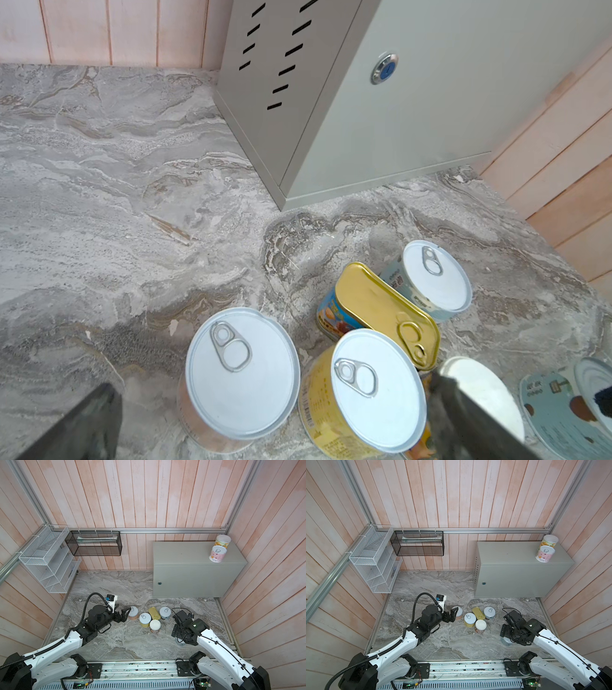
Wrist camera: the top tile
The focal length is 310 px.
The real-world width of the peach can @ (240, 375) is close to 74 mm.
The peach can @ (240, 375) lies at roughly 200 mm from the camera.
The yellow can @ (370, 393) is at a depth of 219 mm.
